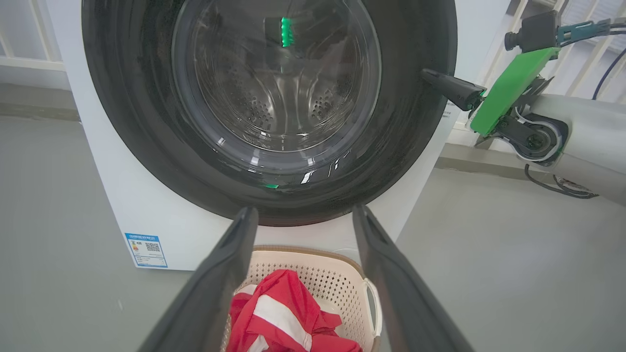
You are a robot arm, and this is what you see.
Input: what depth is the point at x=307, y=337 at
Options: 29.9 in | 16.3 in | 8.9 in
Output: 16.3 in
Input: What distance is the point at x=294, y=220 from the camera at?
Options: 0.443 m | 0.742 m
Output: 0.443 m
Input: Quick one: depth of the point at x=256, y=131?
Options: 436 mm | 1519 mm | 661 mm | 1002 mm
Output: 436 mm
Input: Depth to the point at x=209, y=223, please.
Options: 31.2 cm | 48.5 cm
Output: 48.5 cm
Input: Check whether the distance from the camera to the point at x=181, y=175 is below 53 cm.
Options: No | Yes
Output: Yes
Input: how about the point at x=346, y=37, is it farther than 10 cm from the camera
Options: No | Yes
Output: Yes
